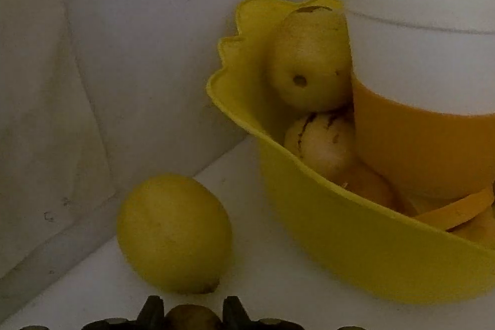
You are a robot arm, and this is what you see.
If this photo were rotated a quarter turn anticlockwise, which part would the lemon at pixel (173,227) end up in, bottom or top? Return JSON.
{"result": "bottom"}
After flipping this image so top swaps with bottom, is the yellow bowl at pixel (378,250) on the left or right? Return JSON.
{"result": "right"}
If the lemon were slid straight up to the top edge of the photo, would it still be in the right half? Return JSON.
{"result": "no"}
